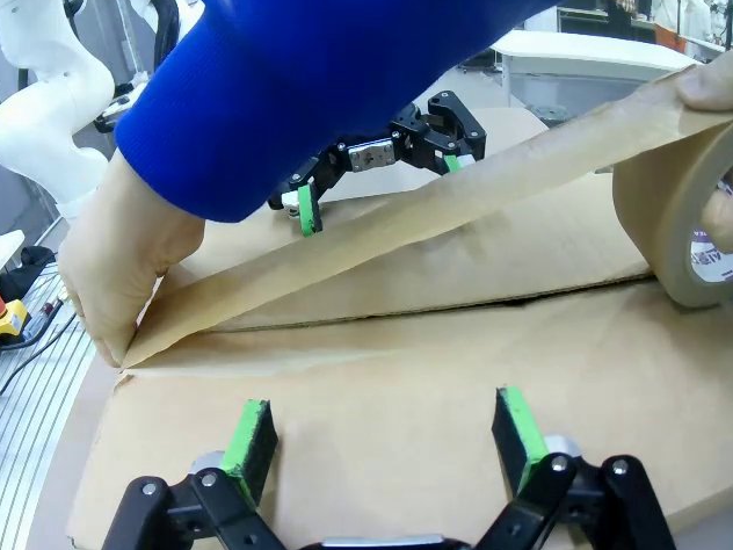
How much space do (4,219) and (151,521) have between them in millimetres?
3437

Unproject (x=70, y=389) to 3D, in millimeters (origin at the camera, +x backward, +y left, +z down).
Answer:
(-500, 443, 168)

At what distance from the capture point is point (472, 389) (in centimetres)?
15.3

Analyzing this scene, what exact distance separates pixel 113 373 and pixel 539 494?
378 mm

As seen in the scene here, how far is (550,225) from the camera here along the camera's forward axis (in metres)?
0.253

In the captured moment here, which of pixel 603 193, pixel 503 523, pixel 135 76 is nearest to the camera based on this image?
pixel 503 523

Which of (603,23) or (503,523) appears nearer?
(503,523)

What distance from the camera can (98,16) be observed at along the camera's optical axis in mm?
2891

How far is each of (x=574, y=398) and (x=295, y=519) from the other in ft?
0.373

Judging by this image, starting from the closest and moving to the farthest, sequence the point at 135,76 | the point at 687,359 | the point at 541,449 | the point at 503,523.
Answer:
the point at 503,523, the point at 541,449, the point at 687,359, the point at 135,76

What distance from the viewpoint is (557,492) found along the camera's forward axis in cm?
8.2

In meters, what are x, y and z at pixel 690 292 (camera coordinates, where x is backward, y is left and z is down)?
(-0.175, -0.171, 0.008)

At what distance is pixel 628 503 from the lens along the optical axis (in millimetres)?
72

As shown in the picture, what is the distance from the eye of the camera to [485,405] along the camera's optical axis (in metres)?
0.145

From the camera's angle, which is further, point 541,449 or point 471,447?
point 471,447

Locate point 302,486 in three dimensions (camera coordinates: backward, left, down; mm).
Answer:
(-136, 23, 76)

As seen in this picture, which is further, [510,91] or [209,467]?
[510,91]

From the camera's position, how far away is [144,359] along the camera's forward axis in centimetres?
21.2

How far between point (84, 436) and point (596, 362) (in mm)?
376

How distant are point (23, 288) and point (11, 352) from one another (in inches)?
21.20

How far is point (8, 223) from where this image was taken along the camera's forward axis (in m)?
2.296

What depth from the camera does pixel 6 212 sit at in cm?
227.1

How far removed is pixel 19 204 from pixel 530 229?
11.647ft
